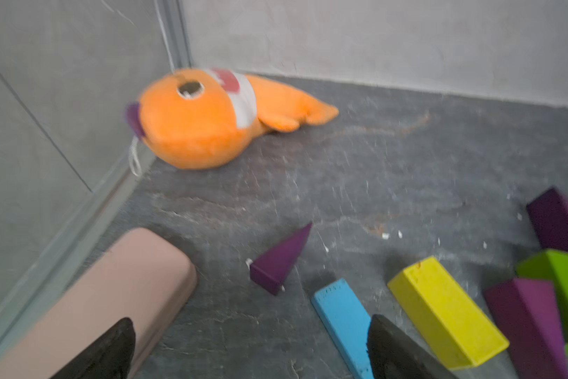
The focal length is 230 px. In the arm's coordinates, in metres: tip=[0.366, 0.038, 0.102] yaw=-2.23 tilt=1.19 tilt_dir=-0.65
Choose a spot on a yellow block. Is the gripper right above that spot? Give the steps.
Yellow block: at (465, 340)
Where the gripper would land: (253, 368)
Offset right in the picture ≈ 0.131 m
Offset up in the picture ≈ 0.010 m
Picture right, in the arm's axes = (cos(yaw), sin(yaw)) = (cos(-2.23), sin(-2.23)) = (-0.612, -0.790)
Picture up, in the arm's axes = (-sin(yaw), cos(yaw)) = (0.790, -0.612)
Move = offset right · picture right + offset up · picture up = 0.131 · (-0.612, -0.790) + 0.010 · (0.790, -0.612) = (-0.072, -0.110) m
Target = tip + move = (0.366, 0.038) + (-0.072, -0.110) = (0.294, -0.072) m
Distance to move = √((-0.072)² + (-0.110)²) = 0.131 m
Lined up (within 0.02 m)? 0.131 ≥ 0.02, so no
